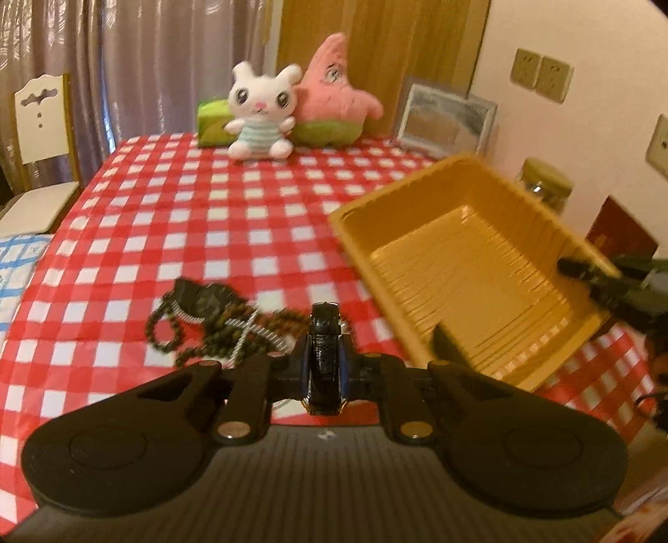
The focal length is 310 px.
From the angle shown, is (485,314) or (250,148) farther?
(250,148)

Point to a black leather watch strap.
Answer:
(324, 355)

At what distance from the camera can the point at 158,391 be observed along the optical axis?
0.072 metres

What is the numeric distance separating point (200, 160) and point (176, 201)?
5.60 inches

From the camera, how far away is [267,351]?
0.787 ft

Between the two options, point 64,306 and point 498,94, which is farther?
point 498,94

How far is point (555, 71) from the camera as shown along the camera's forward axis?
39.6 cm

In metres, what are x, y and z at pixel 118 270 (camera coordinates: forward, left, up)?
(0.297, 0.235, -0.007)

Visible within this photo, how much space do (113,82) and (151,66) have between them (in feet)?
0.695

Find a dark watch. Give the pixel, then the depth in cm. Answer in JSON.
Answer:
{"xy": [206, 298], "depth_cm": 25.6}

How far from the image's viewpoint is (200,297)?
10.11 inches

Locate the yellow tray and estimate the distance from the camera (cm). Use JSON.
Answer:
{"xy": [468, 247], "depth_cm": 34.8}

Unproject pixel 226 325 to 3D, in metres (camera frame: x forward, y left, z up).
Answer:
(0.237, 0.080, -0.048)

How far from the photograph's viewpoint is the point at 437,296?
0.315 m

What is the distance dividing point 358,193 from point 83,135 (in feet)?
5.004

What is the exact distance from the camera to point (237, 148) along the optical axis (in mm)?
496

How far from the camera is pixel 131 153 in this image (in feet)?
1.680

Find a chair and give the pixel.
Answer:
(42, 125)

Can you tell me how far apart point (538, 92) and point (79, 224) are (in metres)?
0.853

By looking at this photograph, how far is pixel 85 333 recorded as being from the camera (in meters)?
0.230

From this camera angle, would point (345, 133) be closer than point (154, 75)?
Yes
